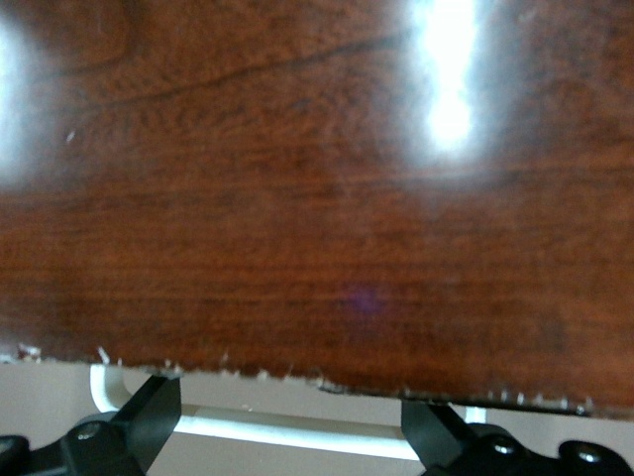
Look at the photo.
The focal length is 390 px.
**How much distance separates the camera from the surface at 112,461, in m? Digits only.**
0.086

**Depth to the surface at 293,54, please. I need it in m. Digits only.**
0.107

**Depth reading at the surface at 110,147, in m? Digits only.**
0.114

